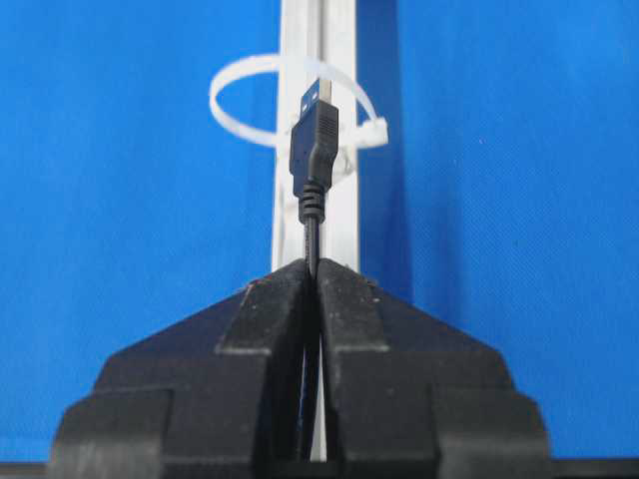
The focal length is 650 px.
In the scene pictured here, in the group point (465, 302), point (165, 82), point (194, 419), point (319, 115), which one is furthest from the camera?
point (165, 82)

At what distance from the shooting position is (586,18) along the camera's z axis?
0.970 ft

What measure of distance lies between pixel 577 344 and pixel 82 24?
24.0 cm

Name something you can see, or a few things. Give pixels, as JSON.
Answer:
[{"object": "wire", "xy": [312, 214]}]

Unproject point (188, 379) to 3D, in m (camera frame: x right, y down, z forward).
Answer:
(-0.017, 0.017, 0.085)

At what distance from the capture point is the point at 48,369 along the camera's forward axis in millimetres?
221

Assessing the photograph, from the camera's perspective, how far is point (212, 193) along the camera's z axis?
0.252 meters

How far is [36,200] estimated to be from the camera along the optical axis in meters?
0.246

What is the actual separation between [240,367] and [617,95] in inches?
9.90

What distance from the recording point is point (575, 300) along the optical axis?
24.2cm

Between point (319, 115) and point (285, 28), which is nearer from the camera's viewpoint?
point (319, 115)

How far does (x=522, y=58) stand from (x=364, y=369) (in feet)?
0.775

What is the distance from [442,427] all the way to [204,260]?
17.3 cm

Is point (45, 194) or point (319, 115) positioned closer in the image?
point (319, 115)

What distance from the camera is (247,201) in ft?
0.824

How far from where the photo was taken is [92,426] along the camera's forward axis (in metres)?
0.078

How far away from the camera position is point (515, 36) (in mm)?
290

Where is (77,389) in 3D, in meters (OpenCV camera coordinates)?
(-0.080, 0.048, 0.219)
